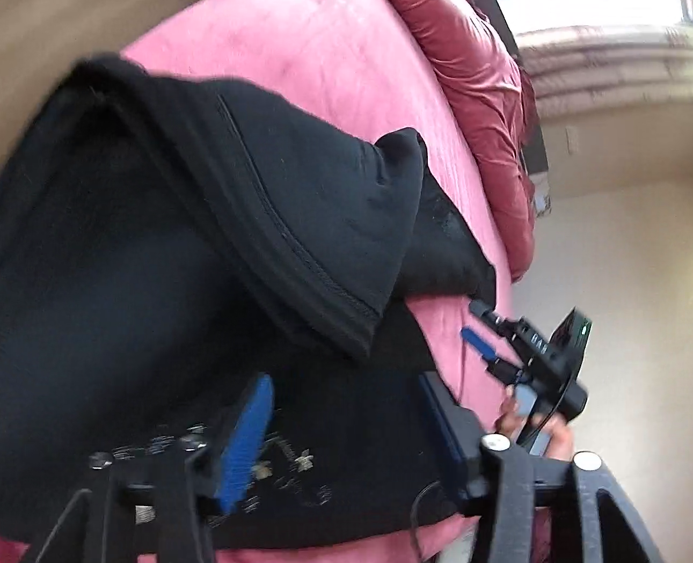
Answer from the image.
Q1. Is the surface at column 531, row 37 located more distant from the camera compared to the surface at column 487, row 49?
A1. yes

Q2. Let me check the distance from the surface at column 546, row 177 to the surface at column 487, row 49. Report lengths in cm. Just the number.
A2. 161.9

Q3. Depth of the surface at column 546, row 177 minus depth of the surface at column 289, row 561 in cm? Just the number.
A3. 194.8

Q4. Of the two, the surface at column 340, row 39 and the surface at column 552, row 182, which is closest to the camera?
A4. surface at column 340, row 39

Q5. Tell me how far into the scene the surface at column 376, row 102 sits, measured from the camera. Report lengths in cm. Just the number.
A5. 41.2

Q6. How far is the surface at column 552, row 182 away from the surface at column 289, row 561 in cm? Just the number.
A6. 280.3

